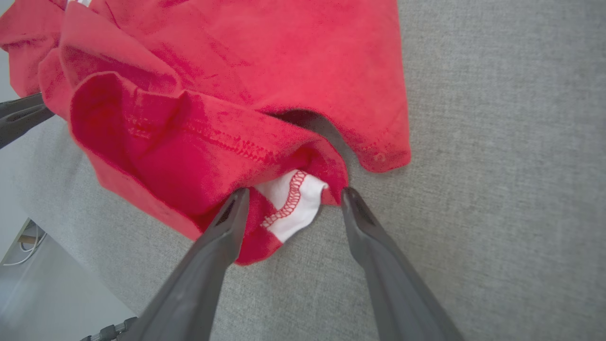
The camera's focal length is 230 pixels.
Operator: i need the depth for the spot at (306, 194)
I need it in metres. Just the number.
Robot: 0.102
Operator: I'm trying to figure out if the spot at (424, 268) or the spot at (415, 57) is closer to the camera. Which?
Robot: spot at (424, 268)
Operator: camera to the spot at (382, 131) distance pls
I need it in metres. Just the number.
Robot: 0.084
